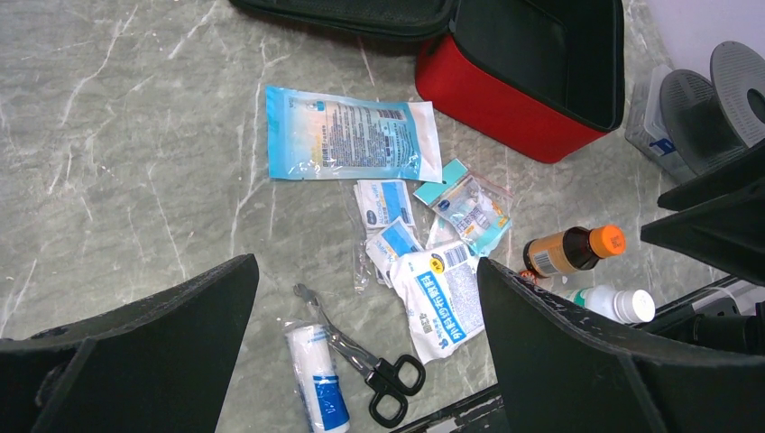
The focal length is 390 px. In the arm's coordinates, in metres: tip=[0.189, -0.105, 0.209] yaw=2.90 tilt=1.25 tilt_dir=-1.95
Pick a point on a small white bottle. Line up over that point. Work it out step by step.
Small white bottle: pixel (625, 306)
Spot straight below the gripper: (281, 311)
Error right in the image ≈ 0.289 m
Error up in the image ≈ 0.008 m
Image right, in the arm's axes = (cos(yaw), sin(yaw)) = (cos(2.90), sin(2.90)) = (-0.971, 0.239)
Image up, in the arm's axes = (-sin(yaw), cos(yaw)) = (-0.239, -0.971)
Move = error right · image right + error up · image up = 0.289 · (-0.971, 0.239) + 0.008 · (-0.239, -0.971) = (-0.283, 0.061) m
Goal = tip + move = (0.189, -0.105) + (-0.283, 0.061) = (-0.094, -0.044) m
Distance to move = √((-0.283)² + 0.061²) = 0.289 m
Already lined up (within 0.02 m)? 0.289 ≥ 0.02, so no
